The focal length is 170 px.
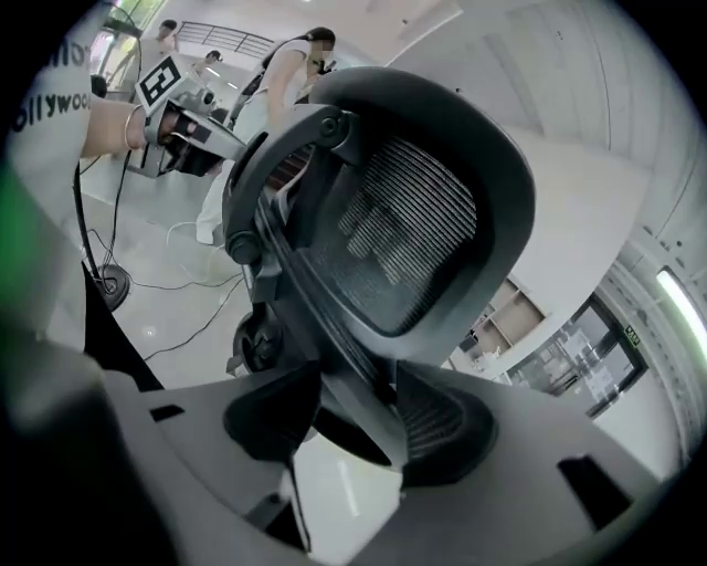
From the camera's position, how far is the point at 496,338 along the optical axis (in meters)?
0.976

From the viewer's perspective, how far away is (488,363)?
0.841 metres
